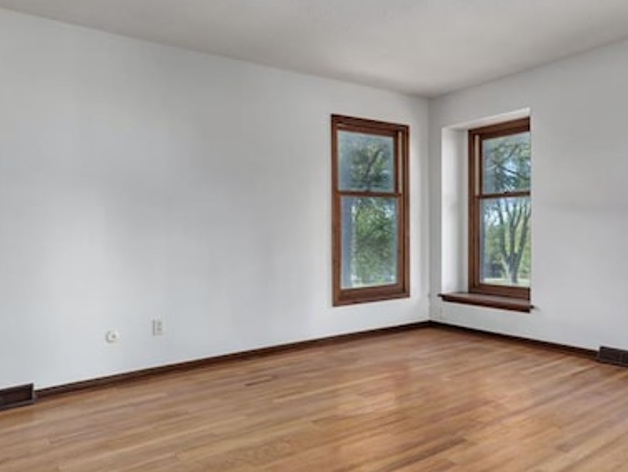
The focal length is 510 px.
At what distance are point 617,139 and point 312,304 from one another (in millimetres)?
3161

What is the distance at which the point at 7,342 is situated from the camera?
12.2 ft

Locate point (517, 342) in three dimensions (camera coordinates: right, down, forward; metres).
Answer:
(2.03, 1.06, 4.80)

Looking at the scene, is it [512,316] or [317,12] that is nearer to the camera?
[317,12]

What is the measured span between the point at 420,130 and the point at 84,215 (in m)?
3.60

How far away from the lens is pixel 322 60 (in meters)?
4.58

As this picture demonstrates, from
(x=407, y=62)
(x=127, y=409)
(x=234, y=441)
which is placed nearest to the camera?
(x=234, y=441)

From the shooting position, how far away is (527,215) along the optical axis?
5.02 meters

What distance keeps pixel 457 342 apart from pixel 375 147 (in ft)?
7.47

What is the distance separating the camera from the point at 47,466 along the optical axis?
273cm

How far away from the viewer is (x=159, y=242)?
14.1ft

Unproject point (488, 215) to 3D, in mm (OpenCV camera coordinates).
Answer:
(2003, -227, 5525)

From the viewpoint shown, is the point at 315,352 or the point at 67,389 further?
the point at 315,352

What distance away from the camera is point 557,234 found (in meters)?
4.44

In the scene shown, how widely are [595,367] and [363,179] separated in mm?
2920

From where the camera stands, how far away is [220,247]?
4.57 m

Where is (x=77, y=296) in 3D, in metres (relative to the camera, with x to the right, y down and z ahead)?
(-1.68, 0.43, 3.98)

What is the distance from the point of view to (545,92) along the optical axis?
4502 mm

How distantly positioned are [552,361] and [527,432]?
1.65m

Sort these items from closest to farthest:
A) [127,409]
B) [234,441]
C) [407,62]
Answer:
[234,441], [127,409], [407,62]

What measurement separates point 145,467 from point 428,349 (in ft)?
9.38

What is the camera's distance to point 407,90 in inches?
219

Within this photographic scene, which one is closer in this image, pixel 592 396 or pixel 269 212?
pixel 592 396
